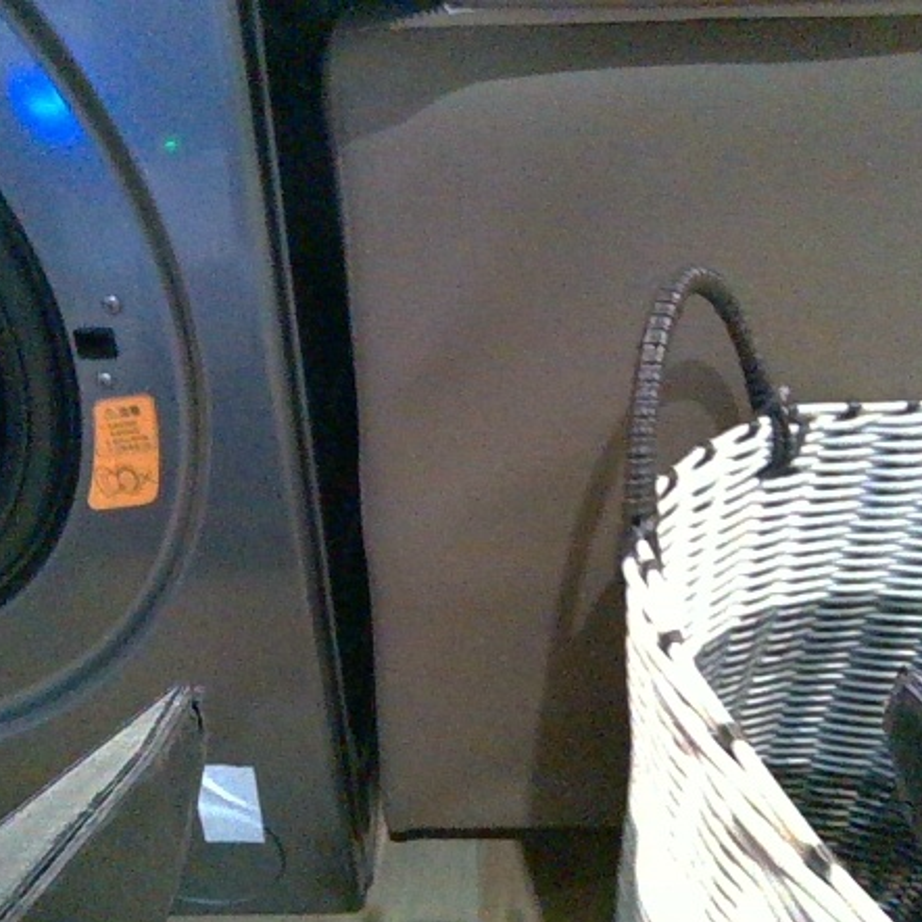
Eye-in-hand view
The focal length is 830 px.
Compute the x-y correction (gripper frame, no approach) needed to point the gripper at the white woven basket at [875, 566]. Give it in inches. right: 8.8 inches and down: 7.4 inches
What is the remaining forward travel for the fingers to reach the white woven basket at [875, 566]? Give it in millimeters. 310 millimeters
